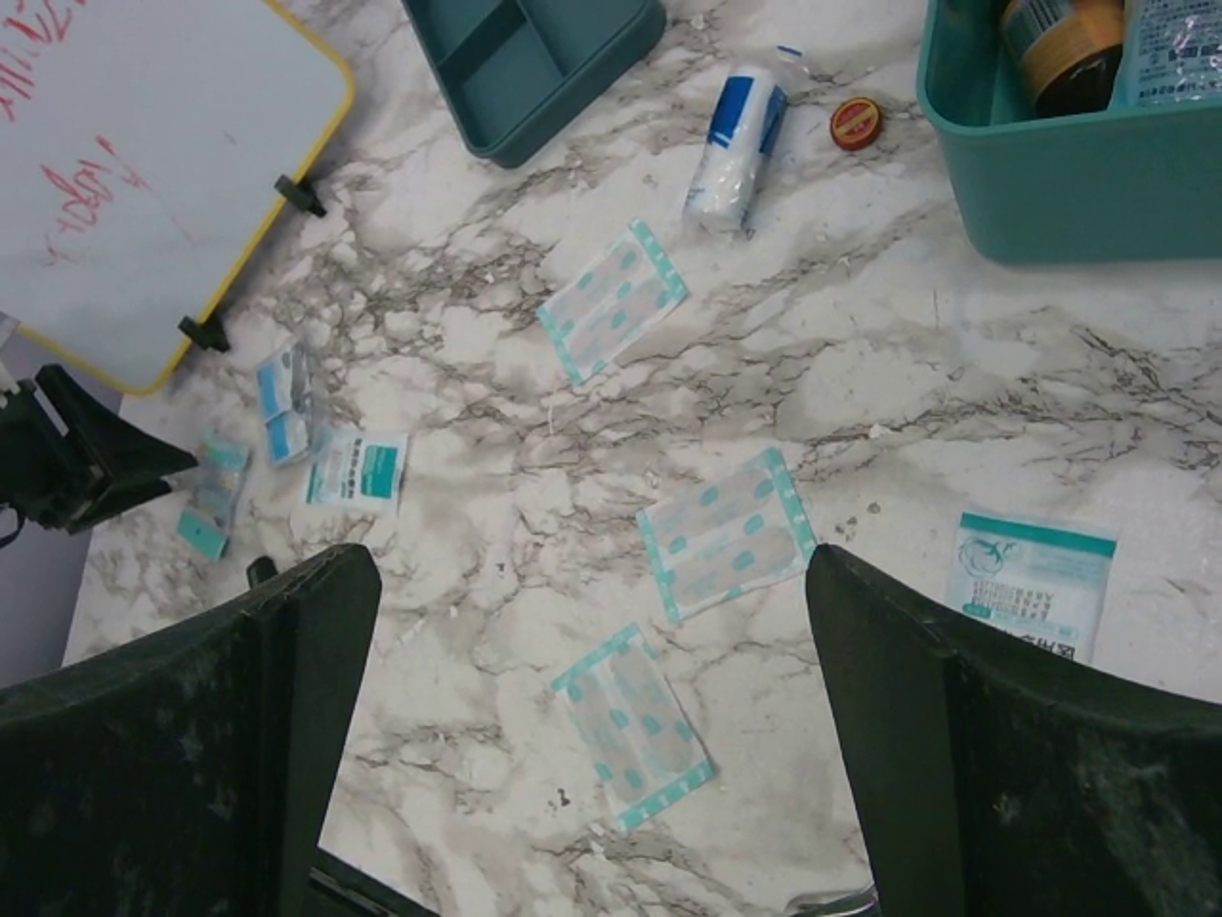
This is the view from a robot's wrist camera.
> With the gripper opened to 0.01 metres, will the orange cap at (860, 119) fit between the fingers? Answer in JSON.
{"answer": false}
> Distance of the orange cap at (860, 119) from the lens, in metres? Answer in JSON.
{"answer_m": 0.383}
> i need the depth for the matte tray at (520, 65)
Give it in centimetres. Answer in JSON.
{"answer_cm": 52.5}
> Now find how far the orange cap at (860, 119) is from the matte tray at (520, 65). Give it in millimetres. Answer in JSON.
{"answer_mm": 262}
